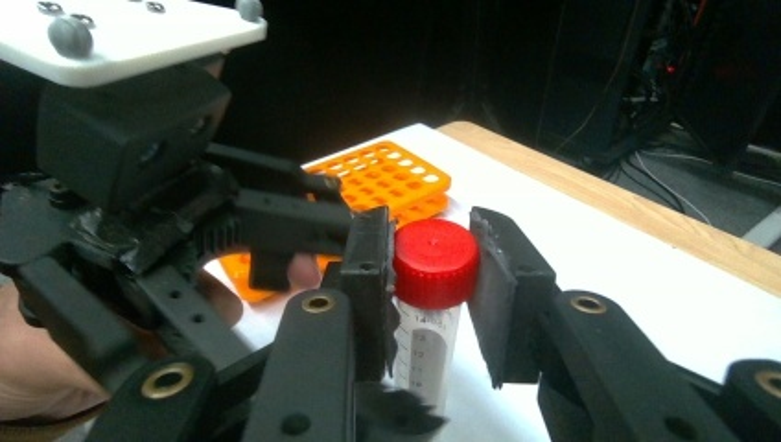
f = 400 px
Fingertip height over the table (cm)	19.4
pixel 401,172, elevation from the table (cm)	4.6
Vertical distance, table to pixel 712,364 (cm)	0.0
